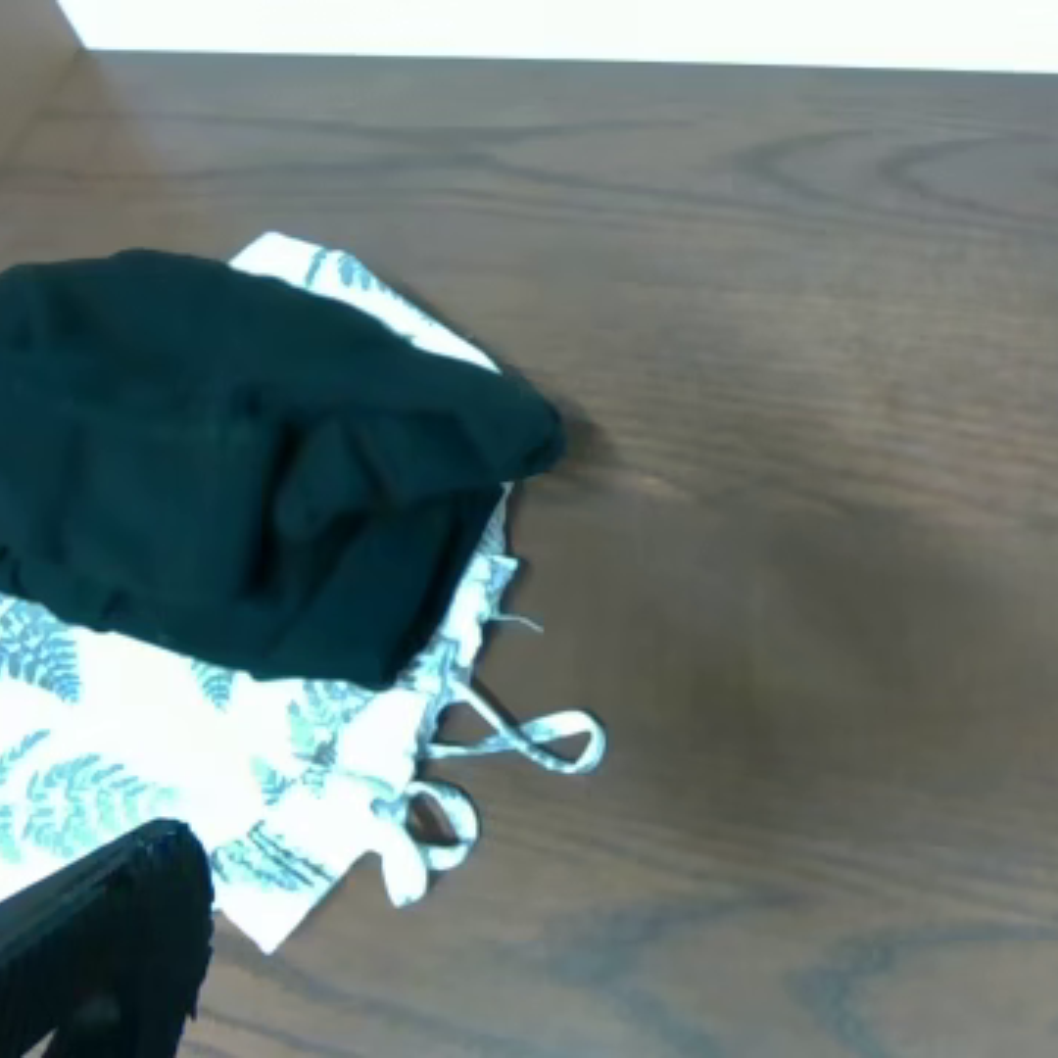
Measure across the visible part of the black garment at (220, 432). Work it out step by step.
Physical size: about 15.1 cm
Endpoints: (163, 644), (262, 281)
Size in the image = sqrt((262 - 163)^2 + (644 - 281)^2) = 376 px
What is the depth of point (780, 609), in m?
0.450
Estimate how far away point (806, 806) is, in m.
0.404
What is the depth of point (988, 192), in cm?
57.2
